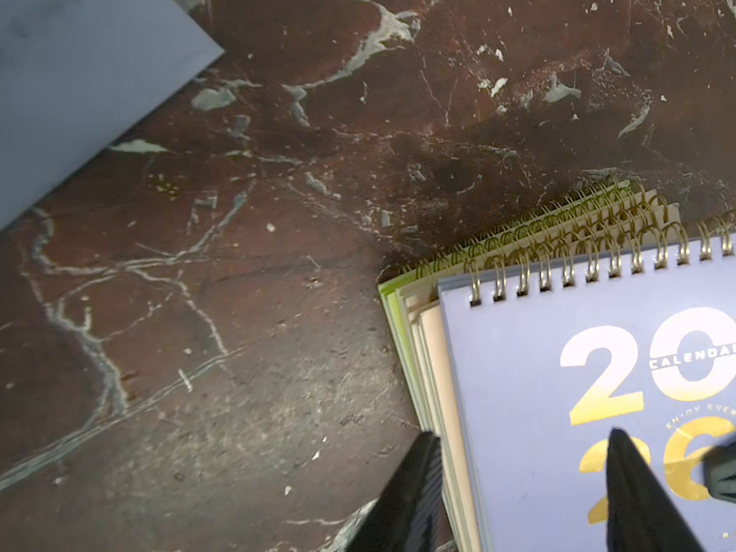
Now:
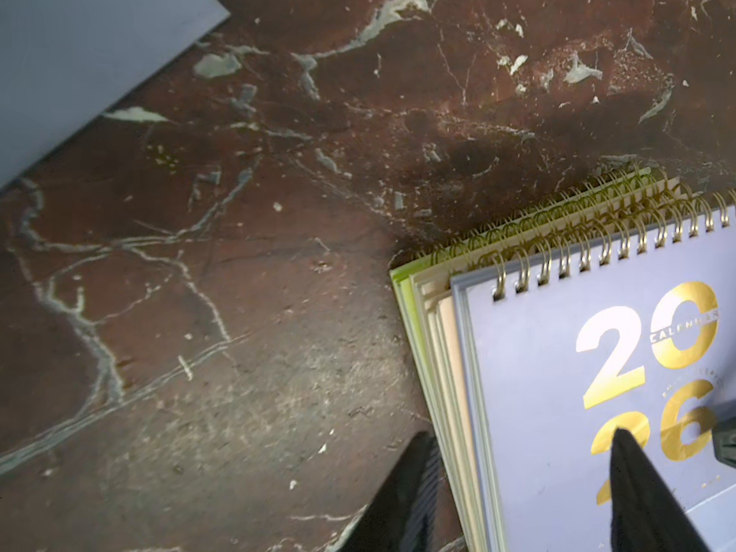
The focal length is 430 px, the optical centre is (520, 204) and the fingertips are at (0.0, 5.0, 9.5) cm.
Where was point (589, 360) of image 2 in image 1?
[575, 376]
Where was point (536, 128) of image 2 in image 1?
[517, 146]
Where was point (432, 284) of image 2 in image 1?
[416, 297]
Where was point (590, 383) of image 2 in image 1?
[577, 400]
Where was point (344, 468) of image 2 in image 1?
[336, 474]
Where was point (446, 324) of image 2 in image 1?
[429, 334]
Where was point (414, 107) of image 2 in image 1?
[399, 130]
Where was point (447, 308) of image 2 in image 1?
[431, 320]
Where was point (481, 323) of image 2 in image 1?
[457, 329]
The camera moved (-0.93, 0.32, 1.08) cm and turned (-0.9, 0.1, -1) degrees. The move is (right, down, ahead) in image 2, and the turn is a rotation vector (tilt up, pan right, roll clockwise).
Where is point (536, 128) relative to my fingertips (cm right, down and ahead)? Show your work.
Match in image 1: (517, 146)
Lens distortion: small
Corrected for the turn = (517, 146) rotated by (0.9, -0.1, 1) degrees = (517, 139)
Parallax in x = 517 - 536 = -19 px
Pixels from centre = 517 - 520 = -3 px
Depth = (focal length · move right - pixels from centre · move ahead) / parallax = (430 · (-0.93) - (-3) · 1.08) / (-19) = (-399.9 - (-3.24)) / (-19) = -396.66 / (-19) = 20.9 cm
Right of the camera ≈ 0.8 cm
Down from the camera ≈ -3.5 cm
From the fingertips = (right, down, depth) - fingertips = (0.8, -3.5, 20.9) - (0.0, 5.0, 9.5) = (0.8, -8.5, 11.4) cm
Would closing now pinch that exact spot? no
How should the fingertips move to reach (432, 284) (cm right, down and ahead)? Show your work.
Match in image 1: (416, 297)
Lens distortion: small
Corrected for the turn = (416, 297) rotated by (0.9, -0.1, 1) degrees = (414, 288)
Parallax in x = 414 - 432 = -18 px
Pixels from centre = 414 - 520 = -106 px
Depth = (focal length · move right - pixels from centre · move ahead) / parallax = (430 · (-0.93) - (-106) · 1.08) / (-18) = (-399.9 - (-114.48)) / (-18) = -285.42 / (-18) = 15.9 cm
Right of the camera ≈ -3.3 cm
Down from the camera ≈ 2.8 cm
From the fingertips = (right, down, depth) - fingertips = (-3.3, 2.8, 15.9) - (0.0, 5.0, 9.5) = (-3.3, -2.2, 6.4) cm
Would closing now pinch that exact spot? no
